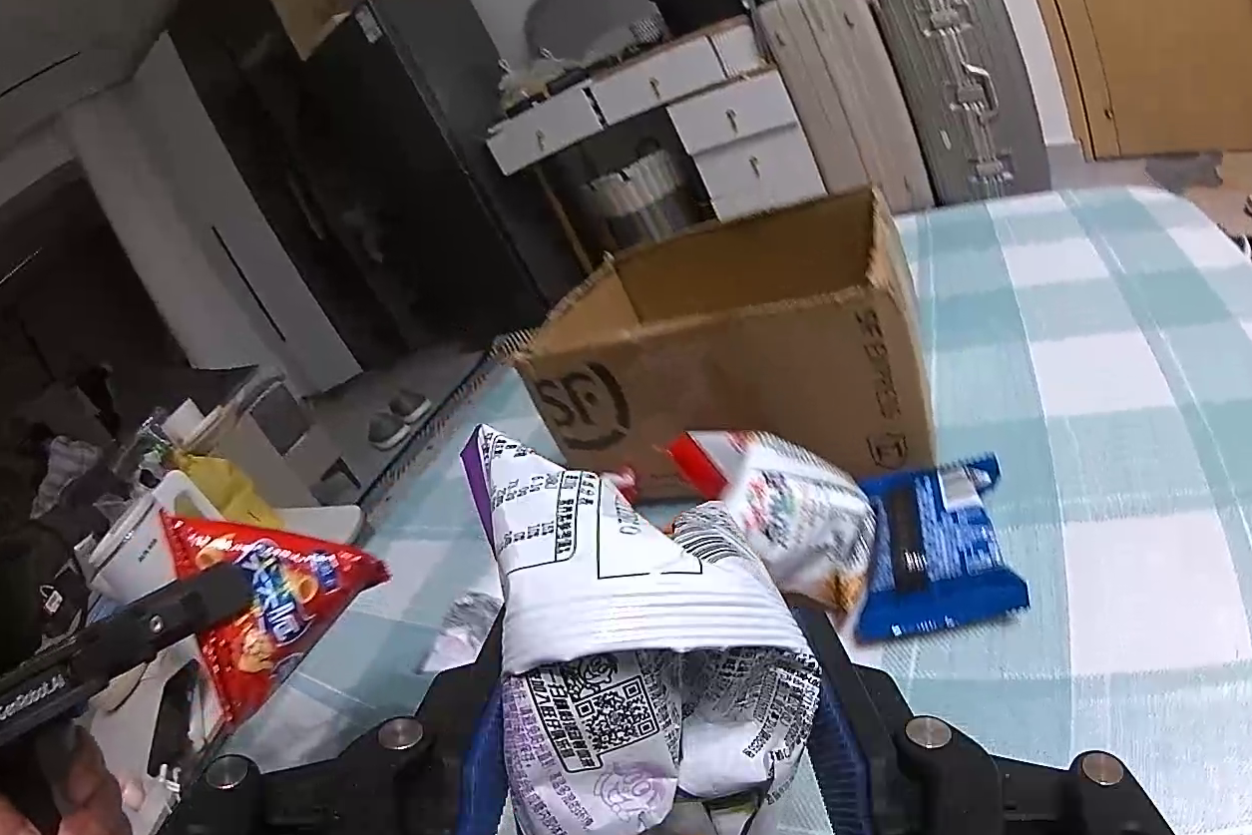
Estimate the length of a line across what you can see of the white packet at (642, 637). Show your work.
True span ≈ 4.9 cm
Opposite edges: (502, 658), (790, 617)
Apparent span = √((790 - 502)² + (658 - 617)²) = 291 px
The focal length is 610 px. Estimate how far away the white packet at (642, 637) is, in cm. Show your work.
Depth = focal length · true span / apparent span = 610 · 4.9 / 291 = 10.3 cm
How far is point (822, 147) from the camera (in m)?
1.690
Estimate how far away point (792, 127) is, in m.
1.678
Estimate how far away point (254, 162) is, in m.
2.466
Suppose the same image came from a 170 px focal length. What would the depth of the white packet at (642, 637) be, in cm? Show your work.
Depth = focal length · true span / apparent span = 170 · 4.9 / 291 = 2.9 cm
